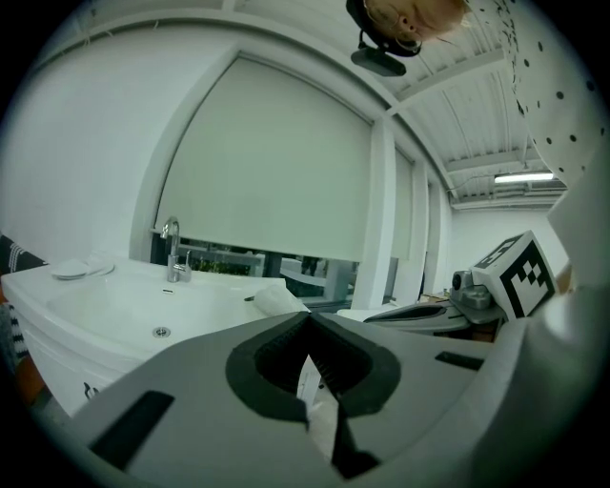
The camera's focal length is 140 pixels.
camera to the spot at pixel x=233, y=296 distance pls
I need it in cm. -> The spot at pixel x=233, y=296 sits 50.4 cm from the camera.
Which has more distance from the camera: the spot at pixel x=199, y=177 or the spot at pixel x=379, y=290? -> Of the two, the spot at pixel x=379, y=290 and the spot at pixel x=199, y=177, the farther is the spot at pixel x=379, y=290.
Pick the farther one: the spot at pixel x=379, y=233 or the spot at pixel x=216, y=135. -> Ranking the spot at pixel x=379, y=233 and the spot at pixel x=216, y=135 by depth, the farther comes out as the spot at pixel x=379, y=233.
